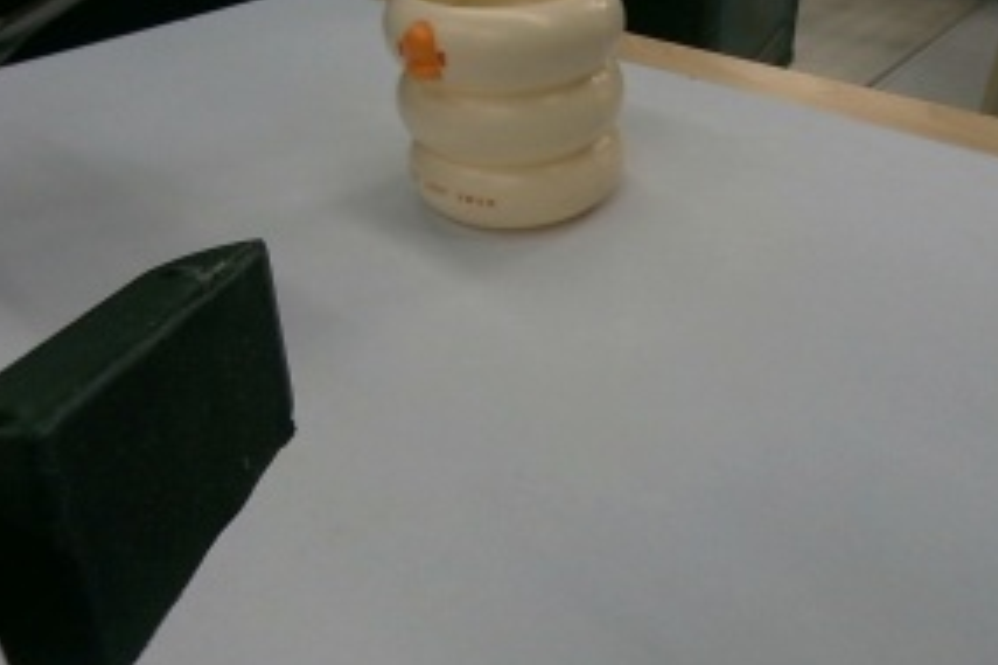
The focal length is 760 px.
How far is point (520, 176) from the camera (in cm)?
32.9
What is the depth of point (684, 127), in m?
0.436
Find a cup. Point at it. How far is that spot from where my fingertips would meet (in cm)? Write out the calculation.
Where the fingertips would meet: at (665, 323), depth ≈ 11.2 cm
Cup: at (509, 85), depth ≈ 30.2 cm
Ahead = object depth - fingertip depth = 30.2 - 11.2 = 19.0 cm
Right of the fingertips ≈ -4.7 cm
Down from the fingertips ≈ -8.3 cm
Distance = √(ahead² + right² + down²) = √(19.0² + (-4.7)² + (-8.3)²) = 21.3 cm
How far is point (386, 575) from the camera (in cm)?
20.8
